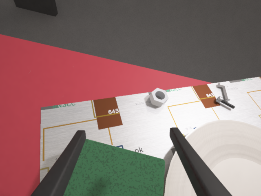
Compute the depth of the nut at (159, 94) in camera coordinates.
25.5cm
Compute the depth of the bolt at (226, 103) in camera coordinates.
27.0cm
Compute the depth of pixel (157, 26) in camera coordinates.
190.8cm
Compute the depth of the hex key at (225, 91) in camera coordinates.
28.8cm
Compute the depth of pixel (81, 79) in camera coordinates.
25.0cm
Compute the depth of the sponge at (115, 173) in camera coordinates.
14.9cm
